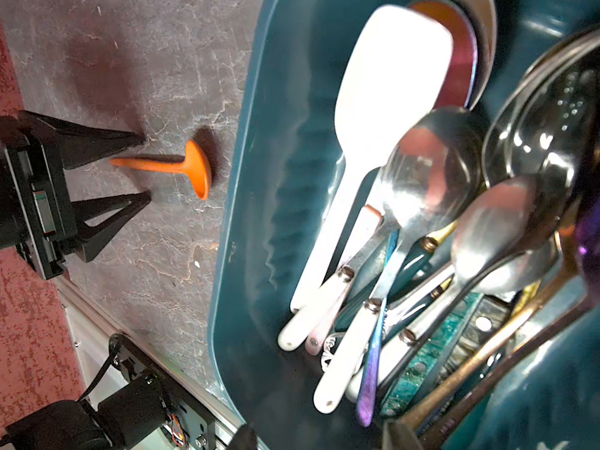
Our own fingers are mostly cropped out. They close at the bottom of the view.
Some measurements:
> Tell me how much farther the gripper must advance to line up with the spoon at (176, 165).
21.6 cm
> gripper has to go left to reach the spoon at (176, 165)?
yes
